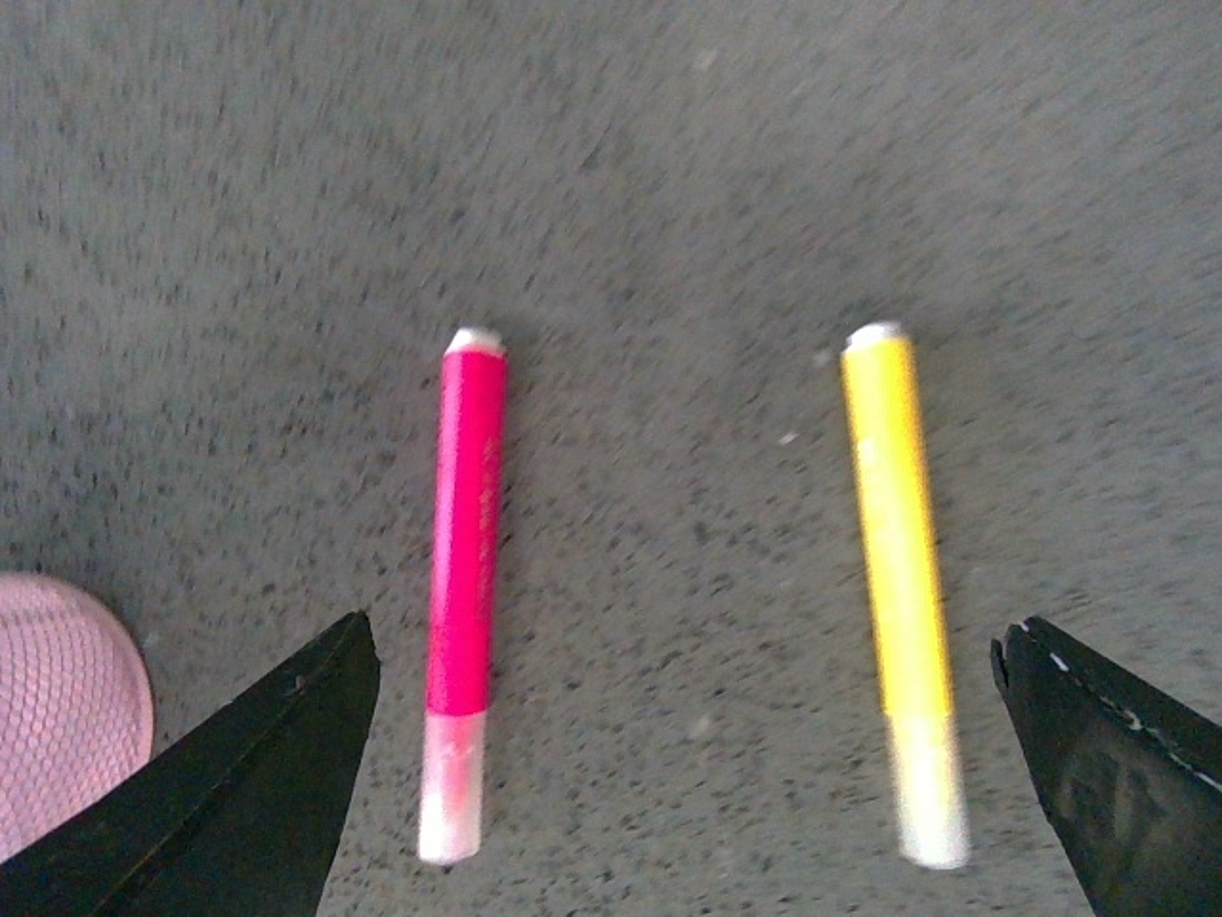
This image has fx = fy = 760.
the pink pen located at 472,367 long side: 0.136 m.
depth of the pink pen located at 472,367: 0.197 m.
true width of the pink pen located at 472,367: 0.015 m.
